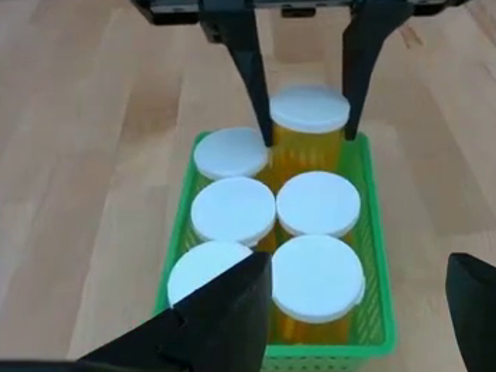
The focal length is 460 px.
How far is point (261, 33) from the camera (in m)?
0.510
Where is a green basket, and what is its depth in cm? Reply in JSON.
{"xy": [288, 358], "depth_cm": 21.1}
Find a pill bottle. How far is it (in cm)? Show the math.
Pixel: (316, 265)
Opposite edges: (317, 342), (319, 235)
Size in the image = sqrt((319 - 317)^2 + (342 - 235)^2) = 107 px
Real size: about 5.1 cm
Distance from the camera = focal length * real size / size in the image = 460 * 5.1 / 107 = 21.9 cm
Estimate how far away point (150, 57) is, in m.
0.475
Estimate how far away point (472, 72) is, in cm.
45.6
